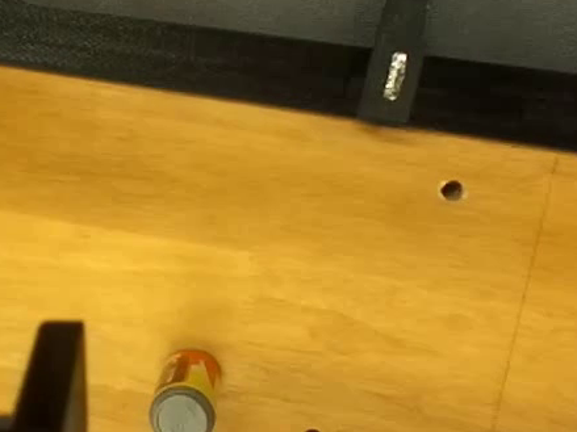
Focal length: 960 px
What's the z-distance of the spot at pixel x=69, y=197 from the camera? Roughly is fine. Roughly 45 centimetres.
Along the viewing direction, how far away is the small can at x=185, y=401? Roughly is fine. Roughly 40 centimetres.
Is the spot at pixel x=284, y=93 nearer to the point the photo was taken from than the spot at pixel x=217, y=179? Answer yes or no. No.
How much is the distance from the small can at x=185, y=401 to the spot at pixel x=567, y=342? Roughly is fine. Roughly 18 centimetres.
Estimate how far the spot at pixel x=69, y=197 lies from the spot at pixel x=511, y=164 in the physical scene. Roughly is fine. Roughly 20 centimetres.
